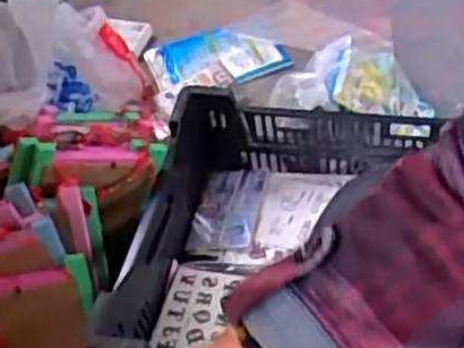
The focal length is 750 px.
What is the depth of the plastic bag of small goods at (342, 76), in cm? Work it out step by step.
Edge pixels: (269, 101), (434, 112)
Actual span ≈ 23.4 cm
Span in pixels = √((434 - 269)² + (112 - 101)²) = 165 px
Depth = focal length · actual span / span in pixels = 750 · 23.4 / 165 = 106.4 cm
